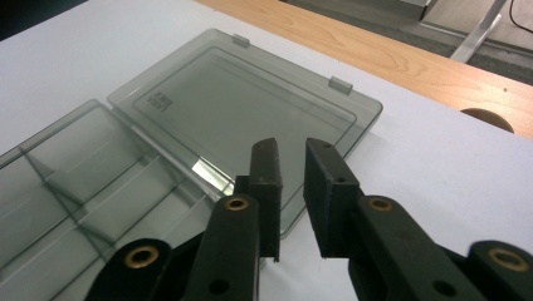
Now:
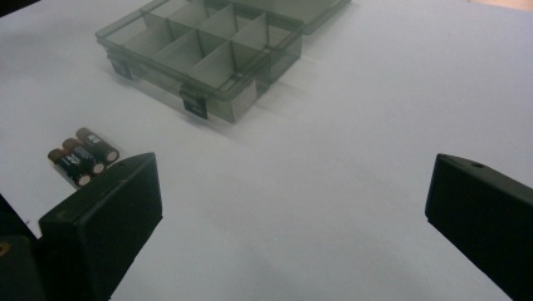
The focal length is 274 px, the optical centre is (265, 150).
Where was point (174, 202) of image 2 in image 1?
out of view
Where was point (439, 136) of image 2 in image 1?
out of view
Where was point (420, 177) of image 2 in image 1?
out of view
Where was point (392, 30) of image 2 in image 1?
[430, 212]
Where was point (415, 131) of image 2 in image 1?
out of view
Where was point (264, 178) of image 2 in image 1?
out of view
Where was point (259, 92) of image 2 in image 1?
out of view
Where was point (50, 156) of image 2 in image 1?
out of view
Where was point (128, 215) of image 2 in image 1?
on the gripper
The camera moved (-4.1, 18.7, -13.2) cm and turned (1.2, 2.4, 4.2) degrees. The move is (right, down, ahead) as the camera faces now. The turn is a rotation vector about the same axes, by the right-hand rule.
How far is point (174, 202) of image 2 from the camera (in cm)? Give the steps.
In image 1: out of view, so can't triangulate
Depth by eye ≈ 21.9 cm
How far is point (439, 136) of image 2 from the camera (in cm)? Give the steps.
In image 1: out of view, so can't triangulate
Depth by eye ≈ 23.5 cm
